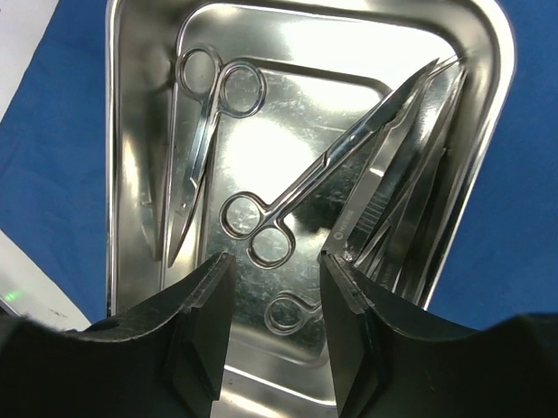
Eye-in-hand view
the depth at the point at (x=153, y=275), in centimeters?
Looking through the camera, the point at (x=153, y=275) is about 22.8 centimeters away.
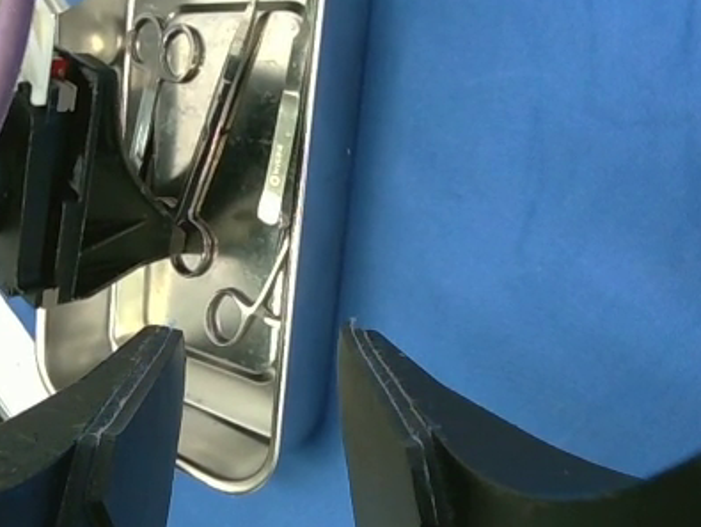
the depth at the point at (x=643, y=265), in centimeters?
Looking through the camera, the point at (x=643, y=265) is about 23.7 centimeters away.
